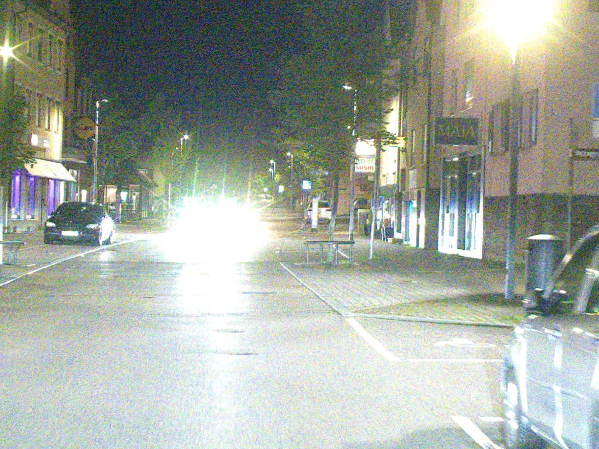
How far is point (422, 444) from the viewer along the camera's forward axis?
11062 millimetres

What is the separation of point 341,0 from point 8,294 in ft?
50.8

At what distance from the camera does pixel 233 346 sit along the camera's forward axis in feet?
60.5

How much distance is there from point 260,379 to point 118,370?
62.1 inches

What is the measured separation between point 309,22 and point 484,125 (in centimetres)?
625

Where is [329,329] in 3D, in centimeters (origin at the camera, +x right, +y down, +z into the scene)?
(38, 132, 2113)

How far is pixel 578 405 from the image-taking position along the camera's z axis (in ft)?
27.5

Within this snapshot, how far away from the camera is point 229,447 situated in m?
10.7

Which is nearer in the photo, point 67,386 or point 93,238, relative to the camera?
point 67,386

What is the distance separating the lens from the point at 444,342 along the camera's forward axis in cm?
1957

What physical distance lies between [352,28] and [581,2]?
6.89 metres

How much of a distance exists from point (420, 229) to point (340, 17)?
841 inches

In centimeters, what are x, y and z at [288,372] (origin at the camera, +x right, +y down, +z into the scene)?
(-10, 138, 1577)

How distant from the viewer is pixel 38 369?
15.6m

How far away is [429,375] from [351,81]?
85.7ft

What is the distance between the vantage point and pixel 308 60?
40246mm

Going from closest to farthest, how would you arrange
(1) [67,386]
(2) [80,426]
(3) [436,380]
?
(2) [80,426], (1) [67,386], (3) [436,380]

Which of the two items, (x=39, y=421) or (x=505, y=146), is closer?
(x=39, y=421)

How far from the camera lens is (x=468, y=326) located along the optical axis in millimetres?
21719

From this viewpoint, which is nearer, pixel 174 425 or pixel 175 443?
pixel 175 443

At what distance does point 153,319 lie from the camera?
22663 millimetres

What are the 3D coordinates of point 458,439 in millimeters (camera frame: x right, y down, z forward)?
(1067, 1435, 11303)

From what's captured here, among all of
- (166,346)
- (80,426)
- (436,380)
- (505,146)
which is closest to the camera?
(80,426)
